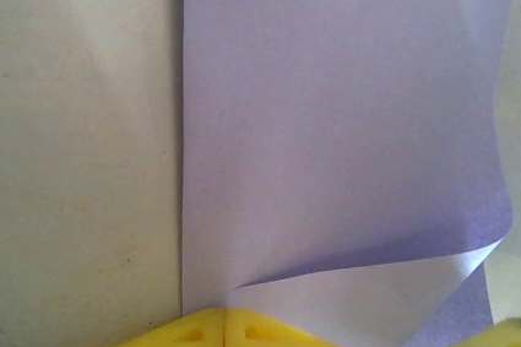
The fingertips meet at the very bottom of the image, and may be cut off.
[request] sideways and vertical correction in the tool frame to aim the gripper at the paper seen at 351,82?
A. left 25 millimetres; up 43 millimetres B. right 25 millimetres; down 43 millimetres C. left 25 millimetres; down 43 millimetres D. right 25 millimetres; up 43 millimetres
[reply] D
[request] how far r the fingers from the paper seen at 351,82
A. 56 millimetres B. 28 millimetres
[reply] A
